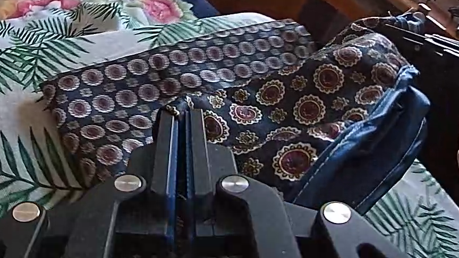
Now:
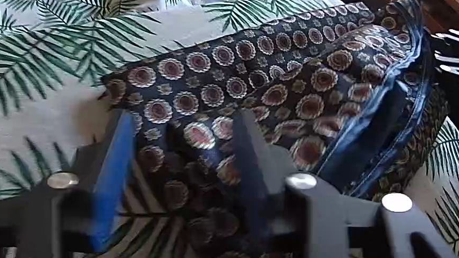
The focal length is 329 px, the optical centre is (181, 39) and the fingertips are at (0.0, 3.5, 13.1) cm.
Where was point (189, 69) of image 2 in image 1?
[107, 77]
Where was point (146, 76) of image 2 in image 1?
[71, 82]
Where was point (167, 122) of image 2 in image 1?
[86, 117]
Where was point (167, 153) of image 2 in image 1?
[83, 139]
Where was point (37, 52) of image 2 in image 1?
out of view
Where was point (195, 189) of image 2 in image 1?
[102, 167]
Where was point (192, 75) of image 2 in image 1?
[109, 82]
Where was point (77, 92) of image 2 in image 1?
[21, 95]
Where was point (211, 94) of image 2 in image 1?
[125, 97]
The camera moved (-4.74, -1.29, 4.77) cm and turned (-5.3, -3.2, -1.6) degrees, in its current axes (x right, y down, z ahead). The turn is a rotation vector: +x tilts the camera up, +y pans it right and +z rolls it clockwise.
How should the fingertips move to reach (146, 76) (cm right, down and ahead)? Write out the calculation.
Match in image 1: (71, 82)
Lens distortion: too large to triangulate
Depth by eye: about 18.4 cm
Right of the camera = (x - centre x) * depth / focal length = (146 - 181) * 18.4 / 329 = -2.0 cm
Down from the camera = (y - centre y) * depth / focal length = (76 - 39) * 18.4 / 329 = 2.1 cm
From the fingertips = (right, down, depth) - fingertips = (-2.0, 2.1, 18.4) - (0.0, 3.5, 13.1) = (-2.0, -1.4, 5.3) cm
Is that point where the fingertips would close? no
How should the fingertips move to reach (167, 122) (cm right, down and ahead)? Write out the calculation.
Match in image 1: (86, 117)
Lens distortion: too large to triangulate
Depth by eye: about 16.8 cm
Right of the camera: about -0.7 cm
Down from the camera: about 4.4 cm
From the fingertips = (right, down, depth) - fingertips = (-0.7, 4.4, 16.8) - (0.0, 3.5, 13.1) = (-0.7, 0.9, 3.7) cm
Is that point where the fingertips would close? no
